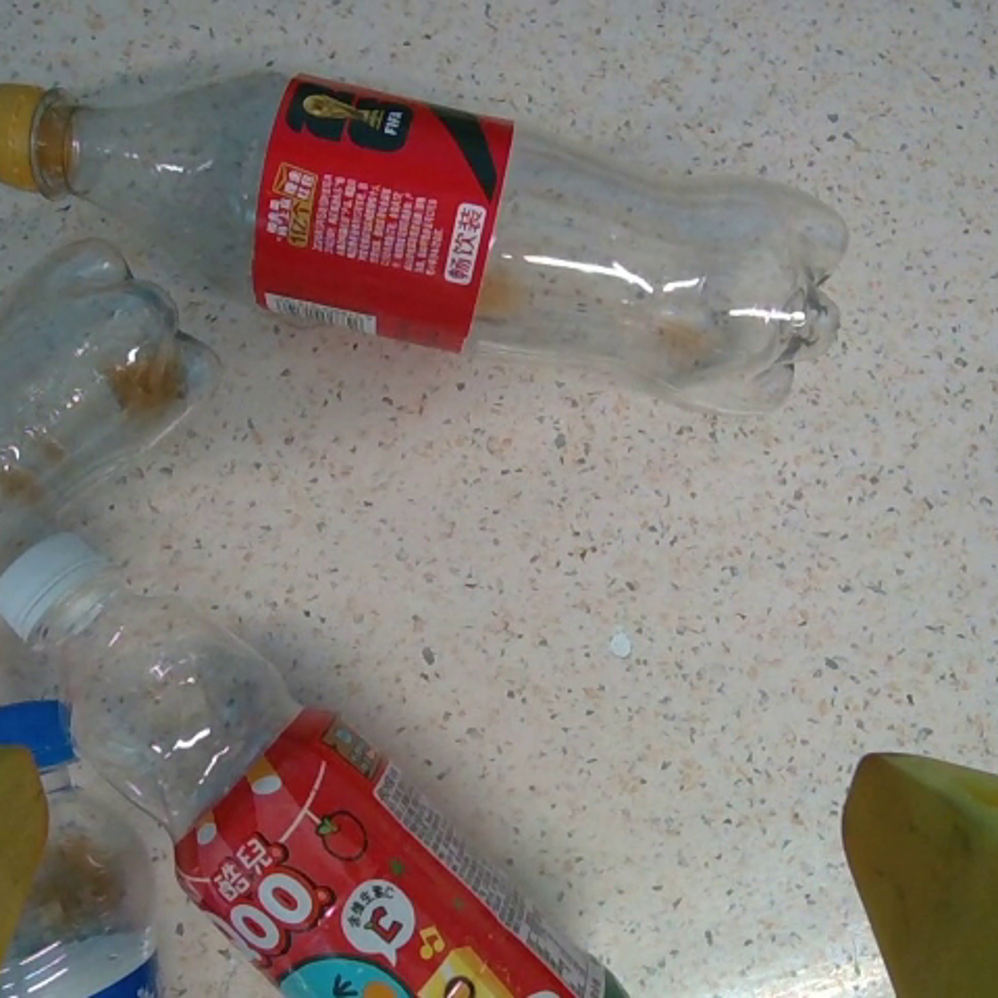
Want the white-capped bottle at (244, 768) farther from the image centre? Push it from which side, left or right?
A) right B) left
A) right
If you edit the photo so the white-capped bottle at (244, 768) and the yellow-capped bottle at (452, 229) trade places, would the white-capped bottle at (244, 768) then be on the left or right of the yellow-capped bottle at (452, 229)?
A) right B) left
A) right
